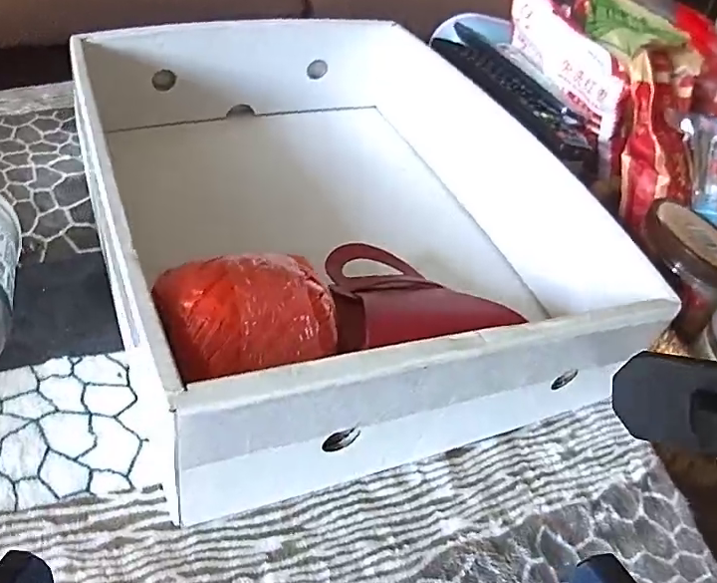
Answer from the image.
Question: The point at (449,323) and the point at (254,450): which one is nearer to the camera?
Answer: The point at (254,450).

Question: the depth at the point at (558,246), in cm?
Answer: Its depth is about 44.6 centimetres.

Question: How far is it from the point at (294,80) over to the point at (382,551), in cm?
Answer: My estimate is 44.8 centimetres.

